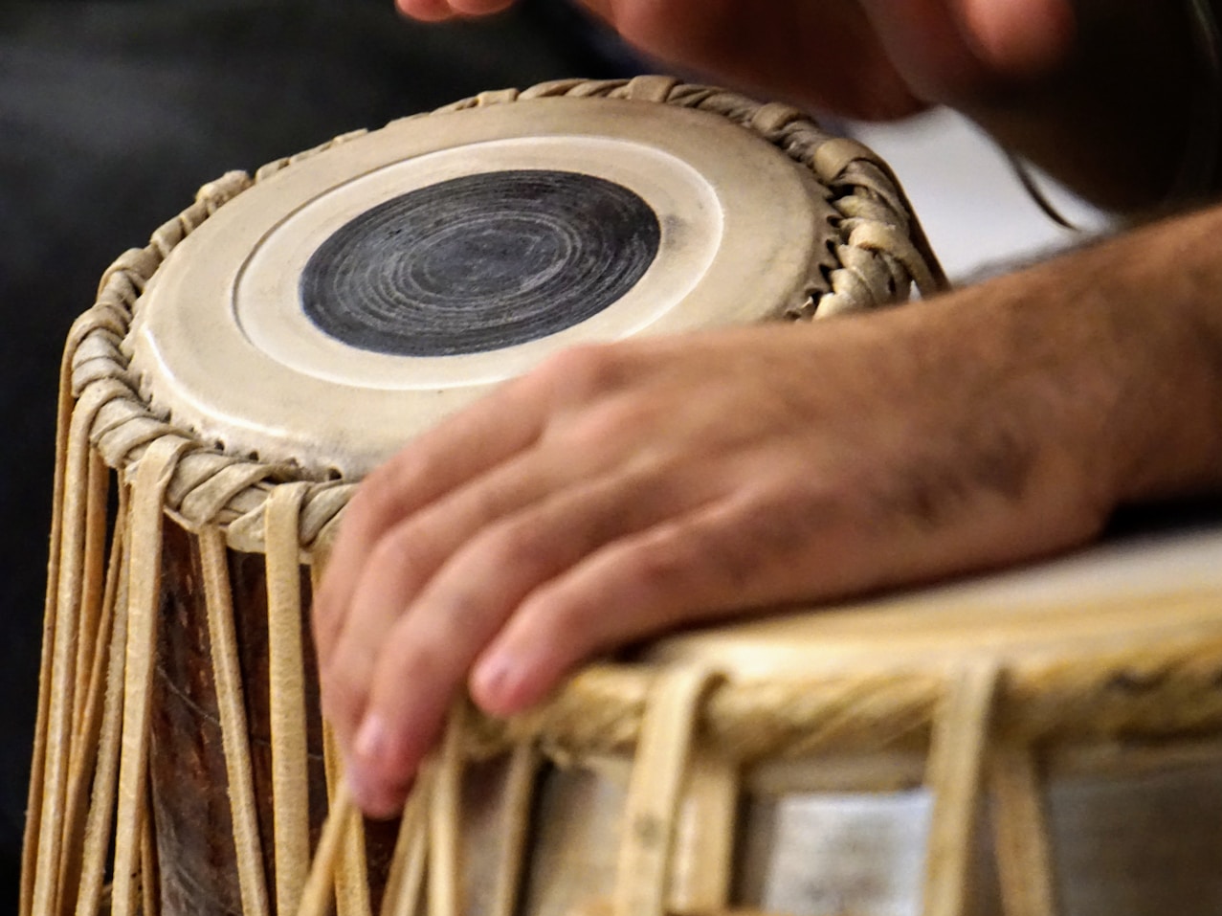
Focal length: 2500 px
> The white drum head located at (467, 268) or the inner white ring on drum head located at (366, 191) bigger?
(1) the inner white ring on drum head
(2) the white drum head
2
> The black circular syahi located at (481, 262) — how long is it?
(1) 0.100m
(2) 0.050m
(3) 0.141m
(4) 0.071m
4
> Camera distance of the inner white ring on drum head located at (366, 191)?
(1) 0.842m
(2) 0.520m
2
